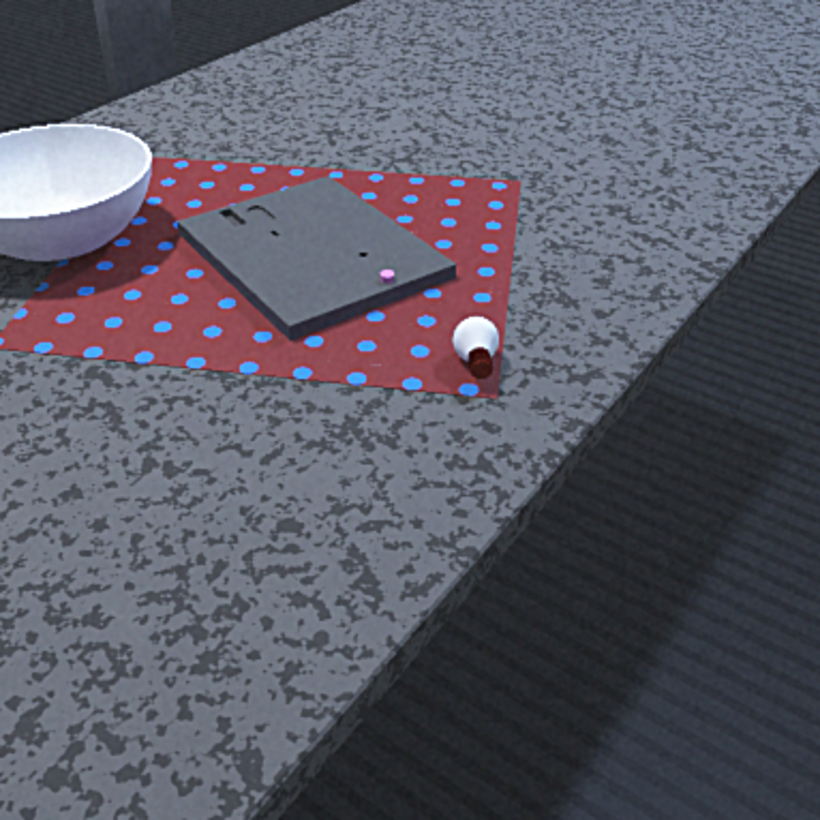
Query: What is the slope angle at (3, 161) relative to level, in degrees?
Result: 69
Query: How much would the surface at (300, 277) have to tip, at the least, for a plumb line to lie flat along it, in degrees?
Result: 90
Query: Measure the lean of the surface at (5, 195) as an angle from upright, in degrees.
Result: 41
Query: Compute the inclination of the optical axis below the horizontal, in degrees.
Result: 40
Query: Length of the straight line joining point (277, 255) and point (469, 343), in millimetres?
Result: 210
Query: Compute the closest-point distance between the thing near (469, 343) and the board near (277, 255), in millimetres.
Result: 81
